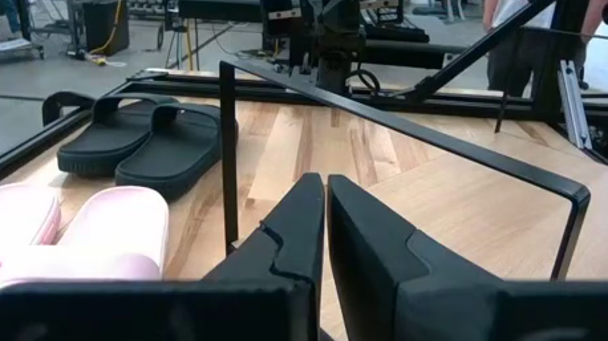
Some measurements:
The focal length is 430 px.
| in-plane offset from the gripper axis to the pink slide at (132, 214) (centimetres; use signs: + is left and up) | 16.6, -18.5 |
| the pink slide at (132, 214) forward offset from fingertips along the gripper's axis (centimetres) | 27.6 |
